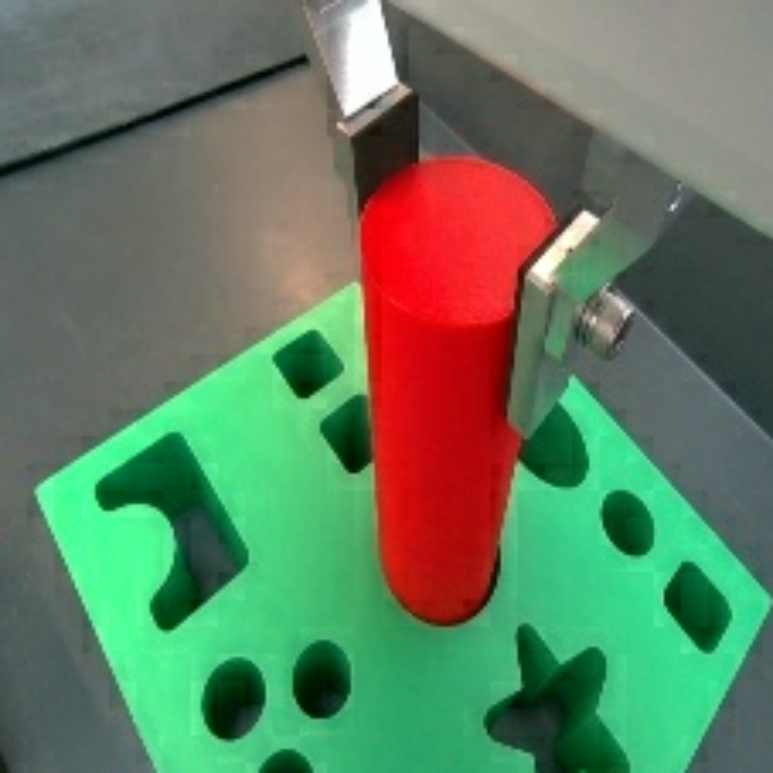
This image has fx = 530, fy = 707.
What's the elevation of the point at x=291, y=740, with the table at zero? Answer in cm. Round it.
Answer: 5 centimetres
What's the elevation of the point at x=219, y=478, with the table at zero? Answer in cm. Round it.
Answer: 5 centimetres
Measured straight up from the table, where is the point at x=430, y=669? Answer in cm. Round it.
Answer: 5 centimetres
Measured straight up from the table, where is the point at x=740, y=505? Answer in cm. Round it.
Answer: 0 centimetres
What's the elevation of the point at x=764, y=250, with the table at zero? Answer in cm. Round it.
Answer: 7 centimetres
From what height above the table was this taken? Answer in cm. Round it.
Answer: 26 centimetres
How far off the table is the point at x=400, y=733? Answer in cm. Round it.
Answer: 5 centimetres
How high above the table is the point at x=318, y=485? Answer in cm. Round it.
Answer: 5 centimetres
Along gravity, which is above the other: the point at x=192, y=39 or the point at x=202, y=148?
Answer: the point at x=192, y=39
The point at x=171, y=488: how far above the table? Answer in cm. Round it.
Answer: 2 centimetres
